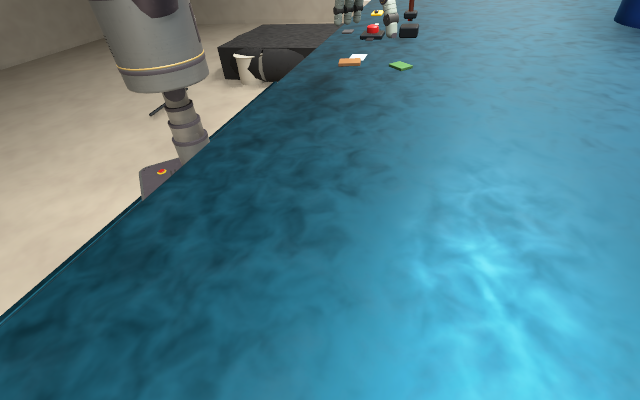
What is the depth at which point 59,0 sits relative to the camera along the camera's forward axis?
5632 millimetres

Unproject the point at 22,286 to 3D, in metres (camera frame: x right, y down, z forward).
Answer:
(-1.459, 0.424, 1.568)

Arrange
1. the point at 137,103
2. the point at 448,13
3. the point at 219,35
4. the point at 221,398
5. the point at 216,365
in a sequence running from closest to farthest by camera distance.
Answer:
1. the point at 221,398
2. the point at 216,365
3. the point at 448,13
4. the point at 137,103
5. the point at 219,35

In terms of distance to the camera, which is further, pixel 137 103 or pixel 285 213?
pixel 137 103

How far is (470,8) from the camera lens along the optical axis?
184.4 cm

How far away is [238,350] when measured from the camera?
1.214ft

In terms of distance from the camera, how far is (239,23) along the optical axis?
21.833 feet

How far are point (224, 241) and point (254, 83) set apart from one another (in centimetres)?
344.2

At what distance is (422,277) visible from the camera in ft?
1.413

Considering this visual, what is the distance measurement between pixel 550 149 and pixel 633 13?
121.1cm

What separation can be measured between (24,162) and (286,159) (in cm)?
297.3

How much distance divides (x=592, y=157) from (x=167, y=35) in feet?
4.387

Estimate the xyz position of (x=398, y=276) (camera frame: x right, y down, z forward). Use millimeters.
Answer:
(107, 104, 435)

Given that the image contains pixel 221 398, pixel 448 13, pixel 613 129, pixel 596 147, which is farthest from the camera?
pixel 448 13

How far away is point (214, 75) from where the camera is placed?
400.5cm

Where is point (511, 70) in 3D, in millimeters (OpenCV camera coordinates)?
(609, -412, 1016)

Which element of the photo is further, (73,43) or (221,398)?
(73,43)

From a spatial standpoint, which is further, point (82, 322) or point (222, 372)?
point (82, 322)

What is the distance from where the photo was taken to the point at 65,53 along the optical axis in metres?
5.593

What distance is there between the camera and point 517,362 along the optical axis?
33.9 cm

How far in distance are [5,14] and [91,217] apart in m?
5.480

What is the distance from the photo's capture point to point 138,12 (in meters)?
1.108

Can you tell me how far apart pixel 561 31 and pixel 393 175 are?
4.249 feet
